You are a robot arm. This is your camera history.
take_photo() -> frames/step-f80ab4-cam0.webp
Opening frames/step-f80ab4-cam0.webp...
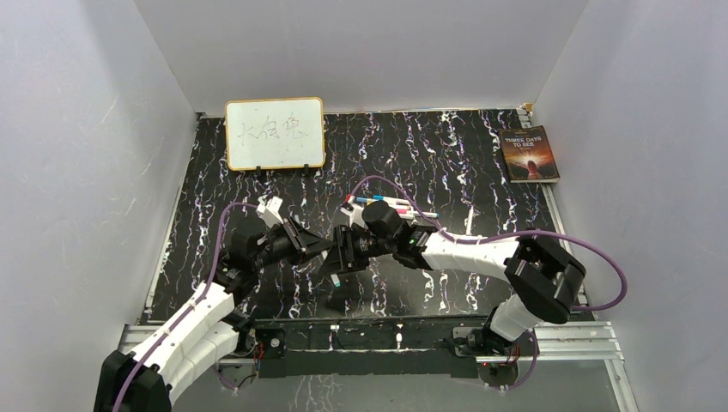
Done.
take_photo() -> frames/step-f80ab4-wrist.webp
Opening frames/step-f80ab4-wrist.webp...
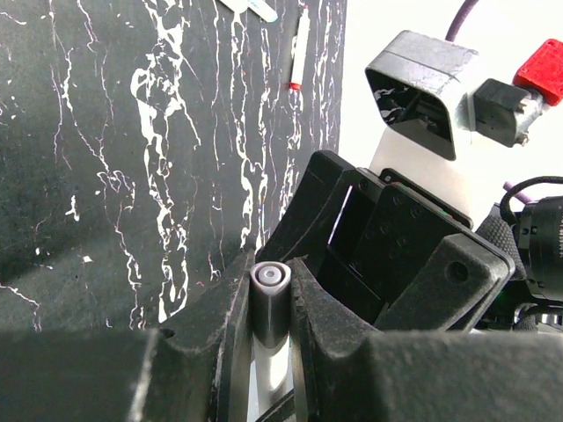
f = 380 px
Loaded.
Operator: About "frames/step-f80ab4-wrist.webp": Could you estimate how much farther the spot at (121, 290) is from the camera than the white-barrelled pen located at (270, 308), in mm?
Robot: 158 mm.
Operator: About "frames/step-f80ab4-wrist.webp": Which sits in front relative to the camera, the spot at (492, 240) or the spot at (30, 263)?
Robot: The spot at (492, 240).
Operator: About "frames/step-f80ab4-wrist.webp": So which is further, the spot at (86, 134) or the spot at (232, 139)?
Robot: The spot at (232, 139).
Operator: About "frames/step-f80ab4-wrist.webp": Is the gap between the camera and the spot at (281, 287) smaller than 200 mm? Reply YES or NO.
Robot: YES.
